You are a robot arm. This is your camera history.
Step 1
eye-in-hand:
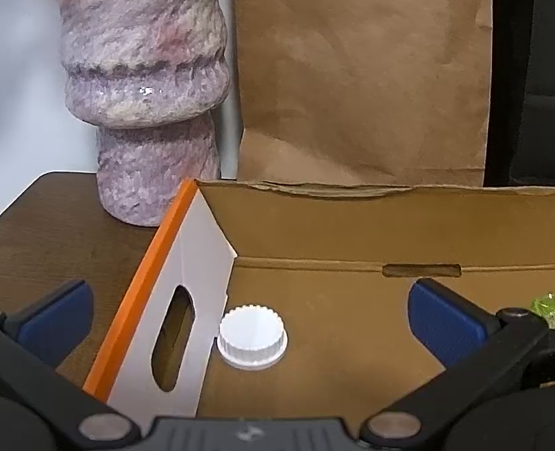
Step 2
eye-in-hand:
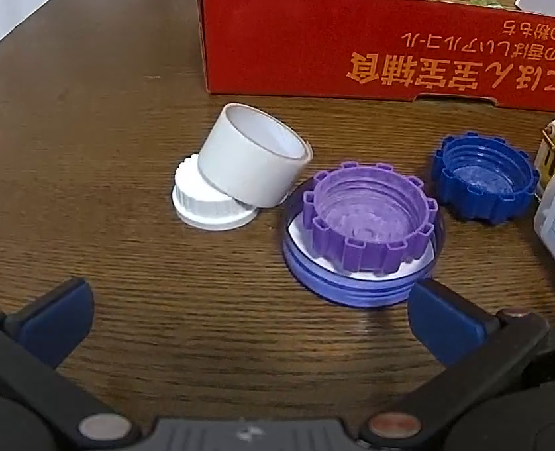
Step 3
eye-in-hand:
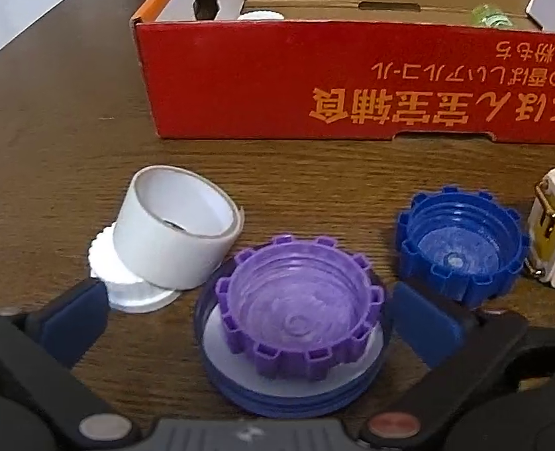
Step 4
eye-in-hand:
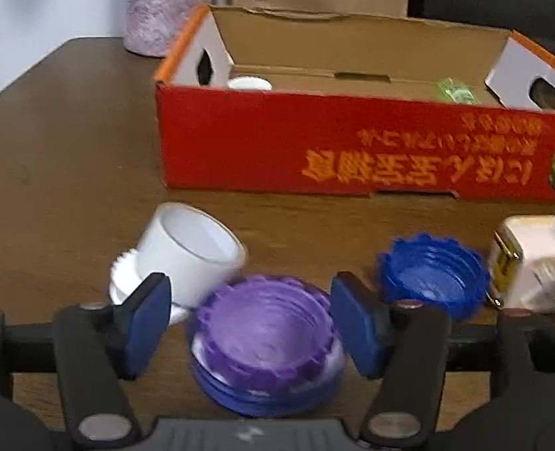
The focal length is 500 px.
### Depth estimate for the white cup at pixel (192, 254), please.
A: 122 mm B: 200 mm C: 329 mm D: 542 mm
B: 200 mm

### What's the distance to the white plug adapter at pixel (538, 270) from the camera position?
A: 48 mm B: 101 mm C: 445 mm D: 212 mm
D: 212 mm

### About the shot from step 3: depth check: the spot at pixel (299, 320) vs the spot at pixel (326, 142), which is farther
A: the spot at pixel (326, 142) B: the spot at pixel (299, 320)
A: the spot at pixel (326, 142)

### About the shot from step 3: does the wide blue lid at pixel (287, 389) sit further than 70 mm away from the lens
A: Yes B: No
A: Yes

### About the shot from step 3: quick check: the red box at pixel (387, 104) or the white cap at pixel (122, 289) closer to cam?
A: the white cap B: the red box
A: the white cap

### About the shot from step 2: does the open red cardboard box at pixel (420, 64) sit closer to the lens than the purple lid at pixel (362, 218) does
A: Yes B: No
B: No

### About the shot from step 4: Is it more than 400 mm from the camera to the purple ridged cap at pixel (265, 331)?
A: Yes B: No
B: No

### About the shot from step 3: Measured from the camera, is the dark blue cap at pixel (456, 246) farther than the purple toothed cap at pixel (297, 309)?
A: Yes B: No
A: Yes

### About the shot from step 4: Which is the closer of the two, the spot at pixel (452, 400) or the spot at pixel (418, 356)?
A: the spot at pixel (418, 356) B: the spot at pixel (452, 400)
A: the spot at pixel (418, 356)

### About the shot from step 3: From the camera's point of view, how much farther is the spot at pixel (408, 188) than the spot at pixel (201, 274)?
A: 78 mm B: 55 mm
B: 55 mm

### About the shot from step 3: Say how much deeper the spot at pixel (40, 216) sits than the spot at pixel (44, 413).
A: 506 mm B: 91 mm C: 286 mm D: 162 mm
D: 162 mm

